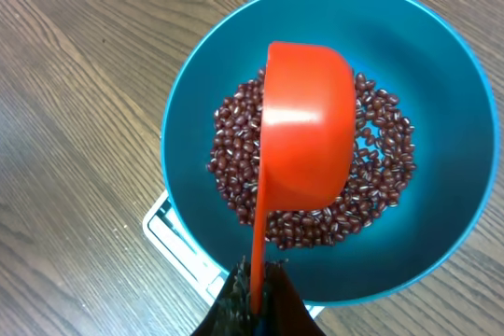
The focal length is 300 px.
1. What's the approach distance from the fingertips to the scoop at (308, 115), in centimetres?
1.9 centimetres
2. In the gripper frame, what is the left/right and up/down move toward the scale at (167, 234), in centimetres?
8.2 centimetres to the left, then 8.4 centimetres down
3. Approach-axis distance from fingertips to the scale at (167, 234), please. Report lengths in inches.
5.2 inches
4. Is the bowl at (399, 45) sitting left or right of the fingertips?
right
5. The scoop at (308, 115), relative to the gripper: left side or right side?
right
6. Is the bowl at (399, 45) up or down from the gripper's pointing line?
up
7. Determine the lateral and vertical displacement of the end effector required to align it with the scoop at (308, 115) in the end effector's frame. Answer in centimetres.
1.3 centimetres to the right, then 4.7 centimetres up
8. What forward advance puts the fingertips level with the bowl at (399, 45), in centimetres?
11.7 centimetres
